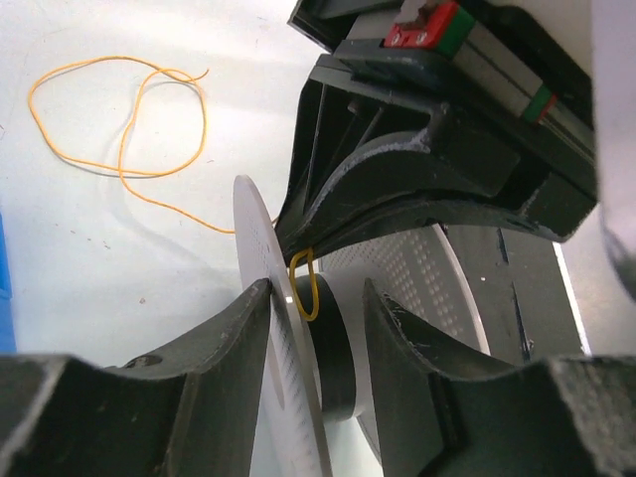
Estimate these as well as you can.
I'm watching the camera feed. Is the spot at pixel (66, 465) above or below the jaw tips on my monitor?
below
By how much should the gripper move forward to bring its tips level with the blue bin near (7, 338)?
31 millimetres
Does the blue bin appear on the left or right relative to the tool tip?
left
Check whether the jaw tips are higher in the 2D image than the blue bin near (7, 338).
yes
